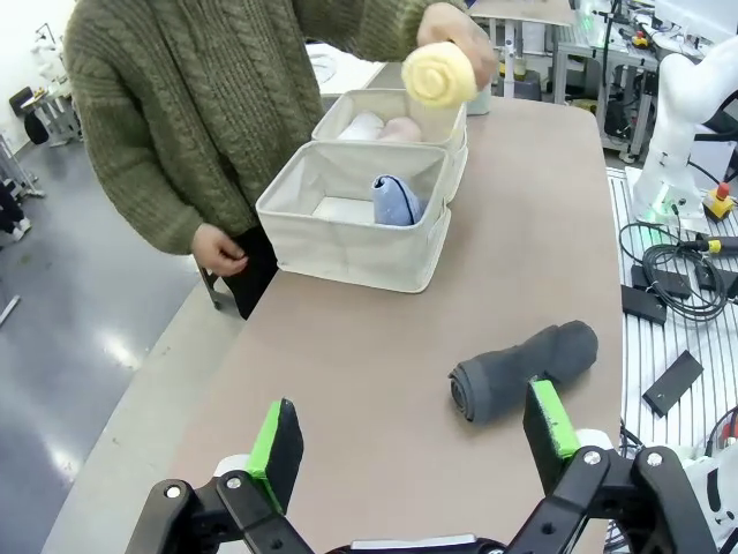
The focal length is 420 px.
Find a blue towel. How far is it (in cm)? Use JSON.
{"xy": [398, 207], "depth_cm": 59.1}
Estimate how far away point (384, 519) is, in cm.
44.8
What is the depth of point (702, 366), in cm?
62.3
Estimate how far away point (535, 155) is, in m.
0.88
